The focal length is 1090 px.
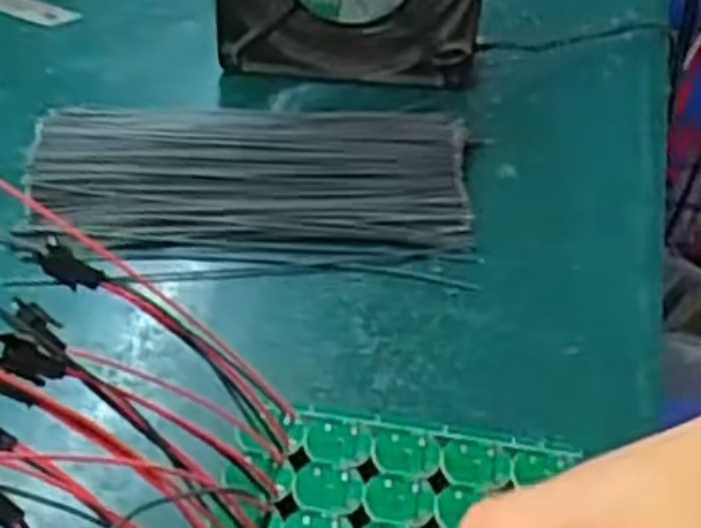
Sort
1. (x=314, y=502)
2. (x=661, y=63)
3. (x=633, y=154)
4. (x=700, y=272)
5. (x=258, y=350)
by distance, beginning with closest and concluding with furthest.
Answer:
(x=314, y=502) → (x=258, y=350) → (x=633, y=154) → (x=661, y=63) → (x=700, y=272)

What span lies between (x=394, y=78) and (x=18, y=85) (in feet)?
0.572

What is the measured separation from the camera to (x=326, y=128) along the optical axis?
0.468 metres

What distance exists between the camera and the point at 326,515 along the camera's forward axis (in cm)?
32.4

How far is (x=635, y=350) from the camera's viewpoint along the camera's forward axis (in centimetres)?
39.9

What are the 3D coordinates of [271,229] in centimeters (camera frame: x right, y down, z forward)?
(-3.1, -1.4, 43.0)

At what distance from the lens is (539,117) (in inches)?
20.26

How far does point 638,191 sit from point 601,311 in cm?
8.4

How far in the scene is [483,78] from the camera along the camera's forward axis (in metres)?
0.518

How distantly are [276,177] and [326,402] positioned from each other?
0.117 meters

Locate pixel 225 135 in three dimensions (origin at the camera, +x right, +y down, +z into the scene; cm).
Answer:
(-5.3, -5.4, 46.1)

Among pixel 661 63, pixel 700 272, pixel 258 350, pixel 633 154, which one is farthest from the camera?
pixel 700 272

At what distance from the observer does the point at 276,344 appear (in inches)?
15.21

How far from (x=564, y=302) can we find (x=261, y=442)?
13.9 cm

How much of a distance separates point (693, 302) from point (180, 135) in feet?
2.995

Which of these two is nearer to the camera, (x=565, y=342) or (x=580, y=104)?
(x=565, y=342)

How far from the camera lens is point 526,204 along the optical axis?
461mm

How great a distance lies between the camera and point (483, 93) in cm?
51.5

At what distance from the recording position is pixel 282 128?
0.466 m

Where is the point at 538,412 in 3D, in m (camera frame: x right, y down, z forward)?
(0.064, 0.051, 0.371)

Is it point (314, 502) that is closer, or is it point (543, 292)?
point (314, 502)

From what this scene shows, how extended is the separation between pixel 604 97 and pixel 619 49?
0.034 meters

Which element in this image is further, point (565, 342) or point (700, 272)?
point (700, 272)
